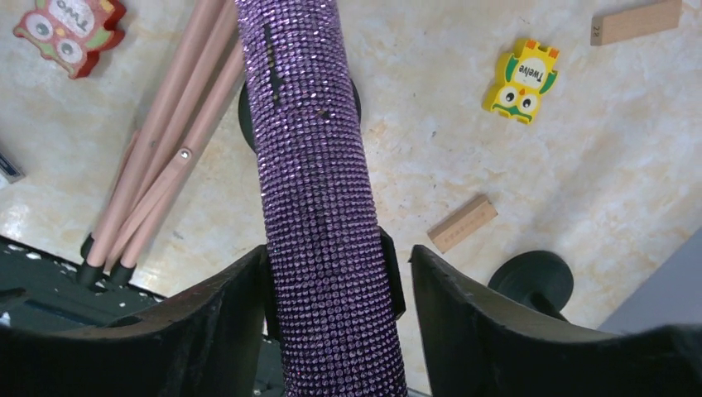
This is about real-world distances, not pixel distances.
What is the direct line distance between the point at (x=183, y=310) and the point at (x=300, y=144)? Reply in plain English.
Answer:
The distance is about 65 mm.
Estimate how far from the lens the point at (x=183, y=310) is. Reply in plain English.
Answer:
Estimated at 82 mm.
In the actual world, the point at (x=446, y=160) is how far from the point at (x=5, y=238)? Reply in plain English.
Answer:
Best guess: 445 mm.
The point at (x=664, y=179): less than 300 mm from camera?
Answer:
No
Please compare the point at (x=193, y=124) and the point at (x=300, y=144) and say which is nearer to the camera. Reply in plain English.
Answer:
The point at (x=300, y=144) is nearer.
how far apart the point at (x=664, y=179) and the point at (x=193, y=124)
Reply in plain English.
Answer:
About 515 mm, straight-line.
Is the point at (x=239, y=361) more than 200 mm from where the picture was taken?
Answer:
No
